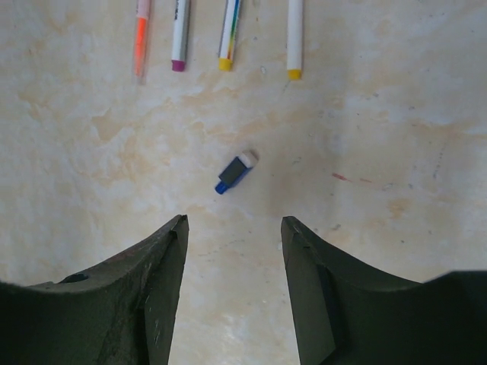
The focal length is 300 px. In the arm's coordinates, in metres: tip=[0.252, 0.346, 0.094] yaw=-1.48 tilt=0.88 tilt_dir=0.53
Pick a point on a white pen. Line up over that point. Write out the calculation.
White pen: pixel (181, 15)
Where the gripper would land: (286, 203)
Gap right in the picture ≈ -0.080 m
Gap up in the picture ≈ 0.140 m
Picture right, in the arm's axes = (cos(yaw), sin(yaw)) = (cos(-1.48), sin(-1.48)) = (0.091, -0.996)
Picture up, in the arm's axes = (-sin(yaw), cos(yaw)) = (0.996, 0.091)
Move = gap right × picture right + gap up × picture up = -0.080 × (0.091, -0.996) + 0.140 × (0.996, 0.091) = (0.132, 0.092) m
New position = tip + move = (0.252, 0.346) + (0.132, 0.092) = (0.384, 0.438) m
Distance to move = √(0.132² + 0.092²) = 0.161 m
Lined up to begin with (within 0.02 m)? 0.161 ≥ 0.02, so no
